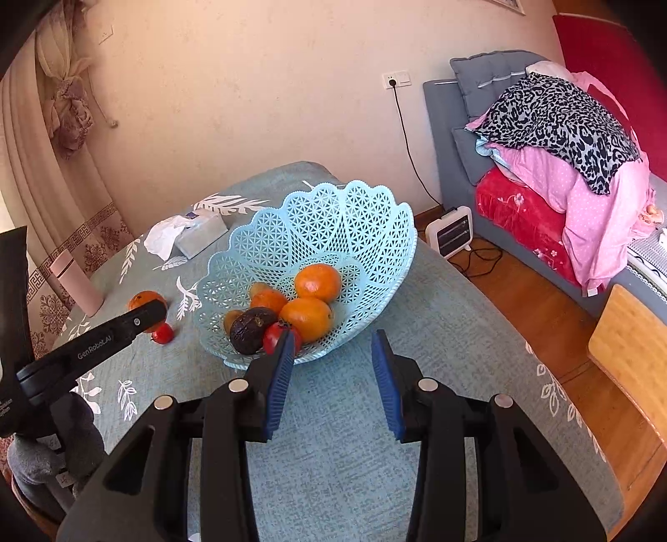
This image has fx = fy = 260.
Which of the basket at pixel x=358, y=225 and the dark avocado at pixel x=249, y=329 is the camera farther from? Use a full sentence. Of the basket at pixel x=358, y=225 and the dark avocado at pixel x=249, y=329, the more distant from the viewpoint is the basket.
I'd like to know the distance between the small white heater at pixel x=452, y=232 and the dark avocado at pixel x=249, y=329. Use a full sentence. Measured point to point, the small white heater at pixel x=452, y=232 and the dark avocado at pixel x=249, y=329 are 124.7 cm apart.
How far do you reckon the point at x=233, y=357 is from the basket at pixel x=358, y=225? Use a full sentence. The direct distance between the point at x=233, y=357 and the basket at pixel x=358, y=225 works out to 18.0 cm.
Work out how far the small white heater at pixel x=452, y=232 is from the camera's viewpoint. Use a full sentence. The camera is separated from the small white heater at pixel x=452, y=232 by 119.1 cm.
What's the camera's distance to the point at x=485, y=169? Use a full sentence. From the lens, the point at x=485, y=169 is about 109.7 cm away.
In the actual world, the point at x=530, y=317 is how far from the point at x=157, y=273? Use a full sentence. The 3D distance between the point at x=530, y=317 and the point at x=157, y=273 comes to 129.2 cm.
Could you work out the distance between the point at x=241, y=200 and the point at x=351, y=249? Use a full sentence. The actual distance between the point at x=241, y=200 and the point at x=351, y=249 is close to 36.5 cm.
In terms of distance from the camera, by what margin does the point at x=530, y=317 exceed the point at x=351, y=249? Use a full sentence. Subtracting the depth of the point at x=351, y=249 from that of the point at x=530, y=317 gives 58.2 cm.
